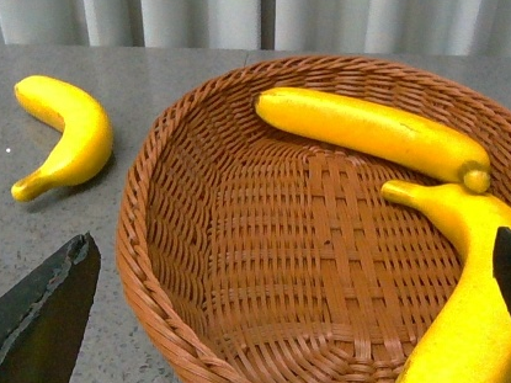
Q1. Quick one: fingertip distance to the largest banana at pixel <461, 367>? Answer in a sentence.
A1. Right now, the largest banana at pixel <461, 367> is 0.141 m from the gripper tips.

Q2. how much sideways and how much vertical for the gripper to target the apple basket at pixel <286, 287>
Answer in a sentence.
A2. You point straight at the apple basket after moving 0.017 m right and 0.147 m down.

Q3. How far should I advance the hand so its fingertips are level with the apple basket? Answer in a sentence.
A3. The approach-axis offset between the TCP and the apple basket is 0.123 m.

